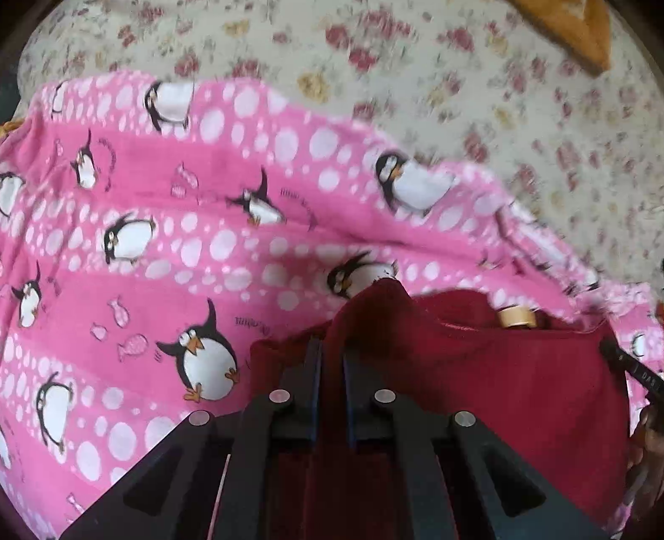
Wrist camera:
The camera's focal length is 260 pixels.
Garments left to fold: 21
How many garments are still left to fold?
21 garments
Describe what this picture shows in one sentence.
Dark gripper fingers are at a dark red cloth lying on pink penguin-print fabric, with a pale floral fabric behind it.
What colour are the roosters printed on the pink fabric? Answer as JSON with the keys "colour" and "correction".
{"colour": "black and white", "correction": "The birds printed on the pink fabric are penguins, not roosters."}
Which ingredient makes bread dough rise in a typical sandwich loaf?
Yeast
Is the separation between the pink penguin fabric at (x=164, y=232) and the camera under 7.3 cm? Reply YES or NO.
NO.
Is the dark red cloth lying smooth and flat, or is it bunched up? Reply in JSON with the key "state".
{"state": "bunched up"}
